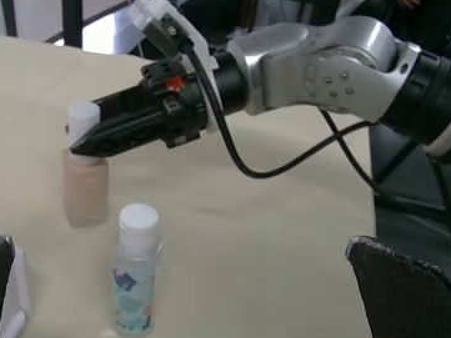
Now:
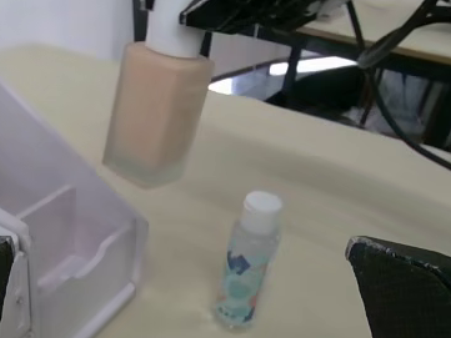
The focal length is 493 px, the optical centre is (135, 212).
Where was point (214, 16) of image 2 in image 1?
moved
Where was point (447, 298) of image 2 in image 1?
on the gripper
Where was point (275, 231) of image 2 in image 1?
[156, 246]
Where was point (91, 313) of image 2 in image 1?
out of view
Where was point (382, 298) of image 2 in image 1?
on the gripper
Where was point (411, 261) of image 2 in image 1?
on the gripper
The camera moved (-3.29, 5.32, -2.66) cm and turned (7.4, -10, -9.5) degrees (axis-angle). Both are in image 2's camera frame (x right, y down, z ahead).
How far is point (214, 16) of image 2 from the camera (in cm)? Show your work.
Same point in image 1: it moved, so can't triangulate
Depth by eye ≈ 23.9 cm
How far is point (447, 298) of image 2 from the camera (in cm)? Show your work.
Same point in image 1: it moves with the camera, so can't triangulate
Depth by eye ≈ 7.2 cm
